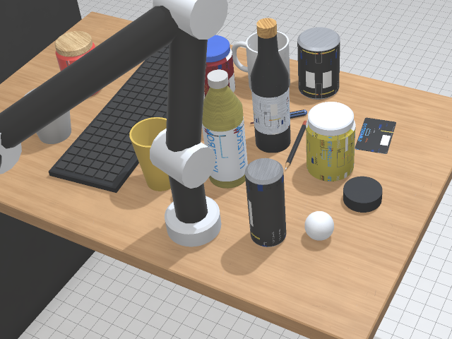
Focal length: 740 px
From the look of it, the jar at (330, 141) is 111 centimeters from the camera.
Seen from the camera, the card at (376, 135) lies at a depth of 125 centimeters.
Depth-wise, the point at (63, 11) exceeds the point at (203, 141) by 36 centimeters.
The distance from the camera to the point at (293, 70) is 141 centimeters.
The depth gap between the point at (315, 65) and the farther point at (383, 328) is 47 centimeters.
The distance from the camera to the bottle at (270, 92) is 115 centimeters.
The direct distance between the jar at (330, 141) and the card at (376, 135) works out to 17 centimeters.
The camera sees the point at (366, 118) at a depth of 128 centimeters.
